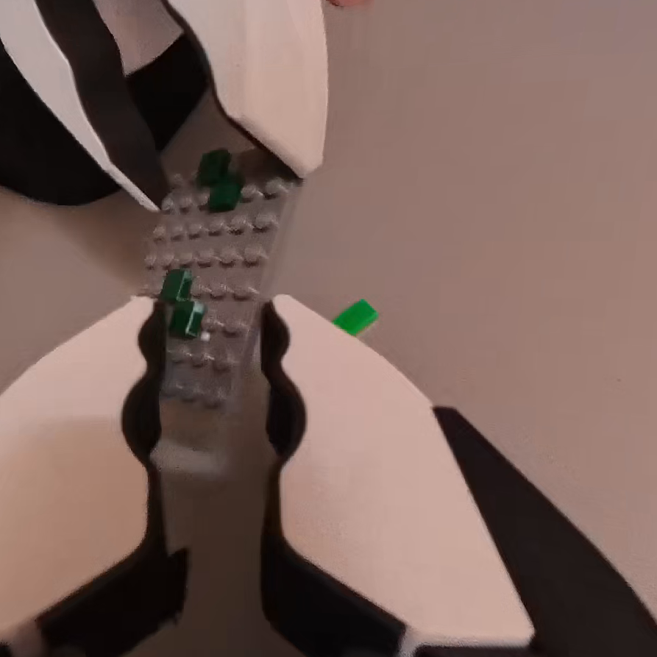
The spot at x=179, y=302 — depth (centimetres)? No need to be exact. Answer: roughly 13 centimeters
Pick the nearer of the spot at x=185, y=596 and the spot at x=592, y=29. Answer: the spot at x=185, y=596
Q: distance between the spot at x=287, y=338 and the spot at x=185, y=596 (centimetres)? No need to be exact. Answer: roughly 10 centimeters
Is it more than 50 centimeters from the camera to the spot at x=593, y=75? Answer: no
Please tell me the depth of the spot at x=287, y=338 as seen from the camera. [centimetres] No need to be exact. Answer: roughly 11 centimeters
